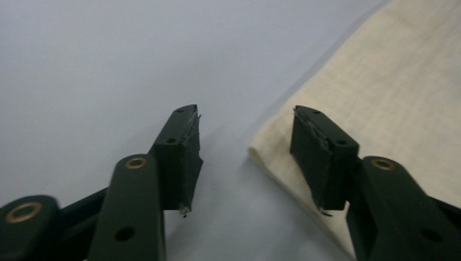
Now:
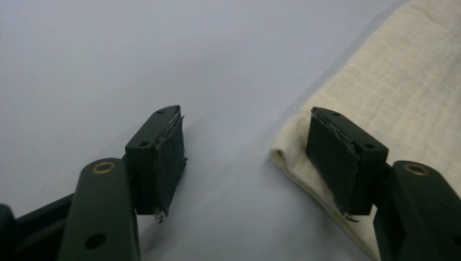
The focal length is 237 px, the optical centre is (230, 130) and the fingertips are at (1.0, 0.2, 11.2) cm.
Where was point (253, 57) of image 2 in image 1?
[245, 59]
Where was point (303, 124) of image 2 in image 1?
[282, 123]
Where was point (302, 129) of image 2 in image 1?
[280, 128]
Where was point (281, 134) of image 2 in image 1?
[258, 133]
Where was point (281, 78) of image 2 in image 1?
[270, 79]
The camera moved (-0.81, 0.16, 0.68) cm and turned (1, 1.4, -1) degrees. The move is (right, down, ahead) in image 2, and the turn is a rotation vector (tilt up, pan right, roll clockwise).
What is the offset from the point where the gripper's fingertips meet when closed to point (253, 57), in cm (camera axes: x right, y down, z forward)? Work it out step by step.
Same point in image 1: (245, 59)
Lens distortion: small
Corrected for the turn = (245, 59) rotated by (-1, -1.4, 1) degrees = (240, 64)
Disparity in x = 240 − 253 = -13 px
Pixels from centre = 240 − 230 = 10 px
Depth = (focal length × move right − pixels from centre × move ahead) ÷ disparity = (237 × (-0.81) − 10 × 0.68) ÷ (-13) = (-191.97 − 6.8) ÷ (-13) = -198.77 ÷ (-13) = 15.3 cm
Right of the camera = (x − centre x) × depth ÷ focal length = (253 − 230) × 15.3 ÷ 237 = 1.5 cm
Down from the camera = (y − centre y) × depth ÷ focal length = (57 − 130) × 15.3 ÷ 237 = -4.7 cm
From the fingertips = (right, down, depth) − fingertips = (1.5, -4.7, 15.3) − (1.0, 0.2, 11.2) = (0.5, -4.9, 4.1) cm
If I closed now, would that point be between the fingertips? no
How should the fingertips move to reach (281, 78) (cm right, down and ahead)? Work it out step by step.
Same point in image 1: (270, 79)
Lens distortion: small
Corrected for the turn = (270, 79) rotated by (-1, -1.4, 1) degrees = (265, 84)
Disparity in x = 265 − 281 = -16 px
Pixels from centre = 265 − 230 = 35 px
Depth = (focal length × move right − pixels from centre × move ahead) ÷ disparity = (237 × (-0.81) − 35 × 0.68) ÷ (-16) = (-191.97 − 23.8) ÷ (-16) = -215.77 ÷ (-16) = 13.5 cm
Right of the camera = (x − centre x) × depth ÷ focal length = (281 − 230) × 13.5 ÷ 237 = 2.9 cm
Down from the camera = (y − centre y) × depth ÷ focal length = (78 − 130) × 13.5 ÷ 237 = -3.0 cm
From the fingertips = (right, down, depth) − fingertips = (2.9, -3.0, 13.5) − (1.0, 0.2, 11.2) = (1.9, -3.2, 2.3) cm
If I closed now, would that point be between the fingertips? no
